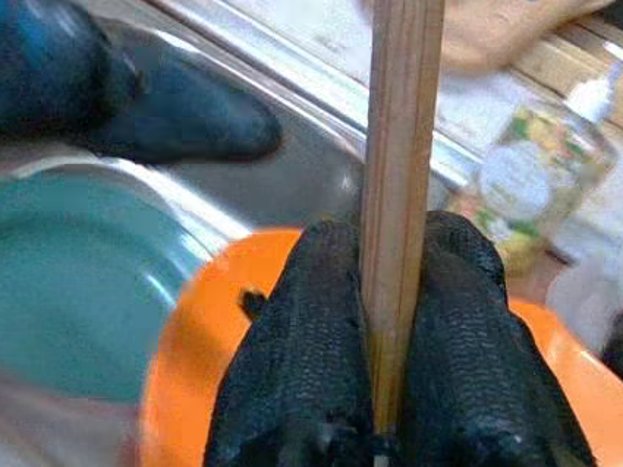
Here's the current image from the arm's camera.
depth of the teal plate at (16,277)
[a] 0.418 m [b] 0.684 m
a
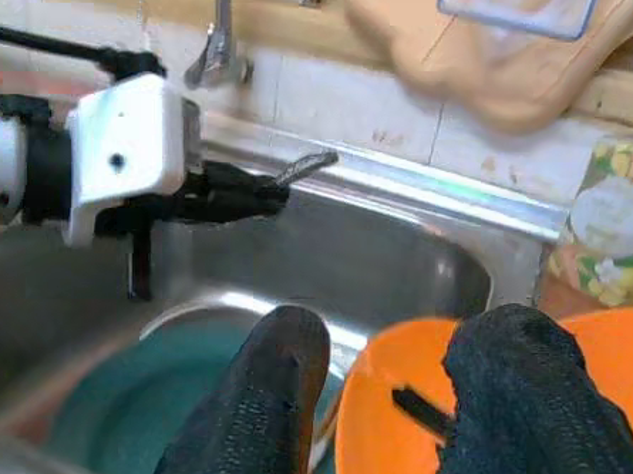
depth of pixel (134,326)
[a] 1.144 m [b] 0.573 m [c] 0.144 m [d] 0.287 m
b
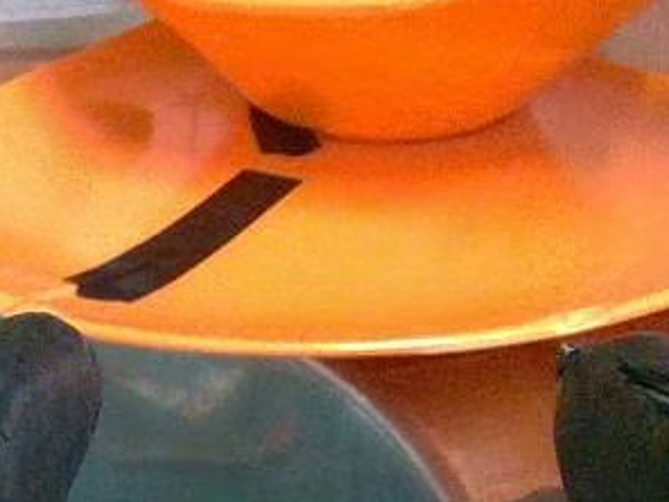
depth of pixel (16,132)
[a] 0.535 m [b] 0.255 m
b
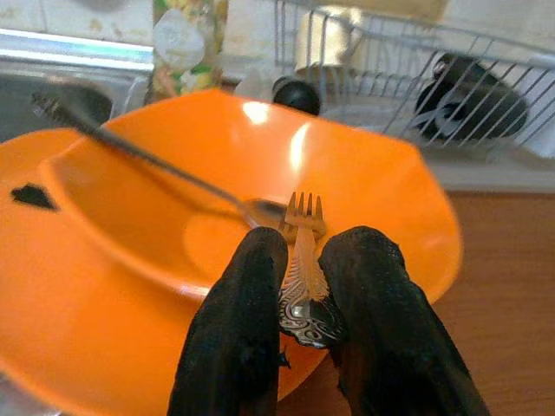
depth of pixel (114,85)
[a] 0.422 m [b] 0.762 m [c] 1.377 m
a
